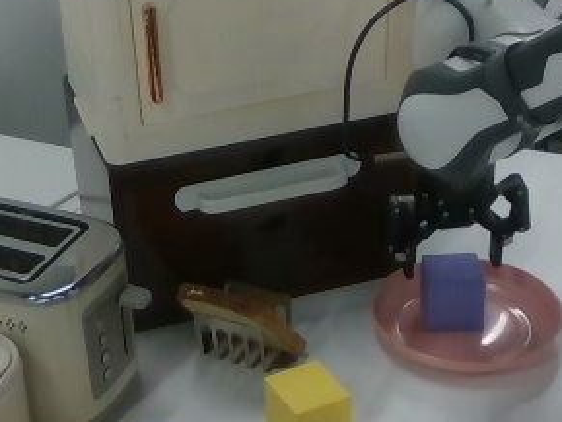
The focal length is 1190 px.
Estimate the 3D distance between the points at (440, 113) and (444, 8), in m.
0.13
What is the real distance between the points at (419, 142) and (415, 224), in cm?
24.7
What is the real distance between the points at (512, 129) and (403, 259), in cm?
34.2
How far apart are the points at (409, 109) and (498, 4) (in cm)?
12.6
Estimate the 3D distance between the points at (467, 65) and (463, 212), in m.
0.27
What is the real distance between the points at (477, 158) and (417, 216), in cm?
26.9
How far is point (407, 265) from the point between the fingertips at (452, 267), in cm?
5.3
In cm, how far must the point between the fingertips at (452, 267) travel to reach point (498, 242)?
5.8
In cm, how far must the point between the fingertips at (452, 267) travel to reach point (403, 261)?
5.9
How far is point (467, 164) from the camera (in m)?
0.98
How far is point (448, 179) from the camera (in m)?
1.15
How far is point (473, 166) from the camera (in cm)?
97.6
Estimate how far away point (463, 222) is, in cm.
121.4
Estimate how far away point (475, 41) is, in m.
1.04
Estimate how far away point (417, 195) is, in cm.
120.8
